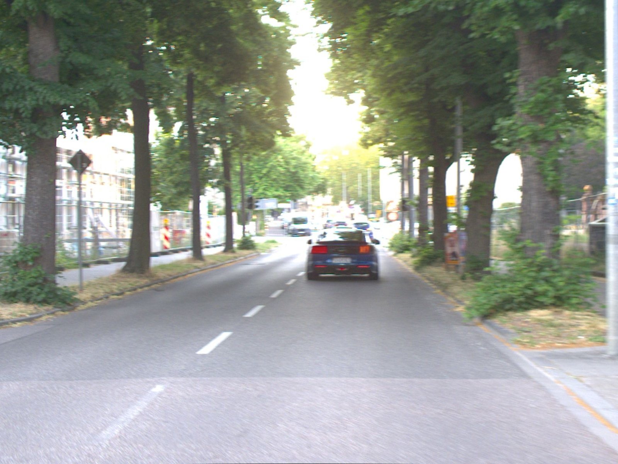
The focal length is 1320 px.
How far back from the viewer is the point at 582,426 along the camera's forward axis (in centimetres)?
964

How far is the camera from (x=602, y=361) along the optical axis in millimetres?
13696

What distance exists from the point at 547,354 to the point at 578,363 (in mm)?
1102

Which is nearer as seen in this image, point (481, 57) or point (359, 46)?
point (481, 57)

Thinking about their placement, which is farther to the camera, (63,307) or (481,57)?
(481,57)

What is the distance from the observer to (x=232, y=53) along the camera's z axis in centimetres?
3696

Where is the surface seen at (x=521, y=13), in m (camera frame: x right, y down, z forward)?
(2.85, -2.91, 17.75)

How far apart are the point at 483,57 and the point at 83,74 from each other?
8.67 meters

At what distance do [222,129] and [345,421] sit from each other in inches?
1948

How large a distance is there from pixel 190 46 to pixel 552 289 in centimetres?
2239

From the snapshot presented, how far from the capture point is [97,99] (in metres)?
23.7

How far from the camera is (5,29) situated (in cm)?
2469

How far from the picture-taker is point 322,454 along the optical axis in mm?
8344

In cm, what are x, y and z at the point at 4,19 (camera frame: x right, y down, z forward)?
(-557, -384, 2408)

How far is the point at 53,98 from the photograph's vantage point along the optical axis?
901 inches

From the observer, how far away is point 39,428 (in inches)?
376

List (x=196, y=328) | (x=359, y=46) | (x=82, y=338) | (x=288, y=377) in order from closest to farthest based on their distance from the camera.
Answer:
1. (x=288, y=377)
2. (x=82, y=338)
3. (x=196, y=328)
4. (x=359, y=46)

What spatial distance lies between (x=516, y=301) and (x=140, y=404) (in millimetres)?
8813

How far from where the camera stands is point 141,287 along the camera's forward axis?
31122 millimetres

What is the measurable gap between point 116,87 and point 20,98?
1731 mm

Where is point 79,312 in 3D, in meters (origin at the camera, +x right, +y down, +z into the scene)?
(-4.07, 1.41, 23.44)

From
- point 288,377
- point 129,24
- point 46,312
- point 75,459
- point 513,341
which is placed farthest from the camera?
point 129,24

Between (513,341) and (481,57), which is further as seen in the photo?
(481,57)
